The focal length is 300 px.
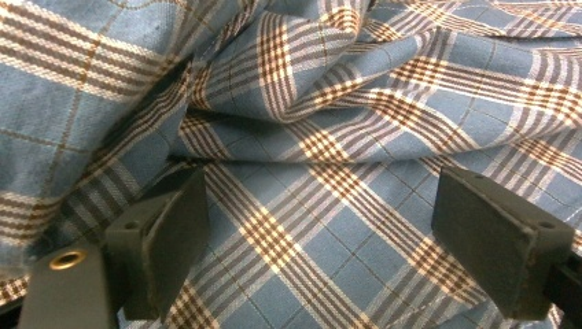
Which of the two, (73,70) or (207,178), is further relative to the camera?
(207,178)

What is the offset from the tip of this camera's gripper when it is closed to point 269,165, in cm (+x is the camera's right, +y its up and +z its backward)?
(-1.8, 0.7, -0.1)

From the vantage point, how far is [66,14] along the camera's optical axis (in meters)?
0.059

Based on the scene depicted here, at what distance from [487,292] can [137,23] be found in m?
0.101

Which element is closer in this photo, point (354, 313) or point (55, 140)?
point (55, 140)

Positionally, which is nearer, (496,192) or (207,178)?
(496,192)

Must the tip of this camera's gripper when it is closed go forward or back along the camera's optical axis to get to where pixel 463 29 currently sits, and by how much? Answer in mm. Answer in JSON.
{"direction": "forward", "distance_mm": 33}

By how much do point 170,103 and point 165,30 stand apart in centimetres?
2.6

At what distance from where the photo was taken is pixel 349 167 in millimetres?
114

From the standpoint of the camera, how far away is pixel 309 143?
0.354 feet

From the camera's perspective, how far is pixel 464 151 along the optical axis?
0.338 feet

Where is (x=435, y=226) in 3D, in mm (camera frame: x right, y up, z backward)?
(50, -21, -102)

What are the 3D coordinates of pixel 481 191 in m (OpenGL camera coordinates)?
(0.046, -0.006, -0.072)

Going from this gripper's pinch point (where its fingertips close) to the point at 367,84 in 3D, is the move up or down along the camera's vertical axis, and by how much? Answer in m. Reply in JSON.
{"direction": "up", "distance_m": 0.037}

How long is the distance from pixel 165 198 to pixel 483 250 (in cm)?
7.8

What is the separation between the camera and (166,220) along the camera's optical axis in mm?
68

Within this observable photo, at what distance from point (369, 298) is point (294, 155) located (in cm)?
5.3

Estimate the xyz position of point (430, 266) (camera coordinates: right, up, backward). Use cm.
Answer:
(4.6, -3.4, -9.8)

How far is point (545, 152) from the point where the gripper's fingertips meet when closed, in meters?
0.094

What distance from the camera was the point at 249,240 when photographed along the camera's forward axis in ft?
0.335

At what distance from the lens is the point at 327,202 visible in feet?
0.352

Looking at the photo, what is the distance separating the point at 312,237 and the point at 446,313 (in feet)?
0.155

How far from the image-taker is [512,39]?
0.476 ft

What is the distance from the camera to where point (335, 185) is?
0.363ft

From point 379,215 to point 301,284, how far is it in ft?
0.119
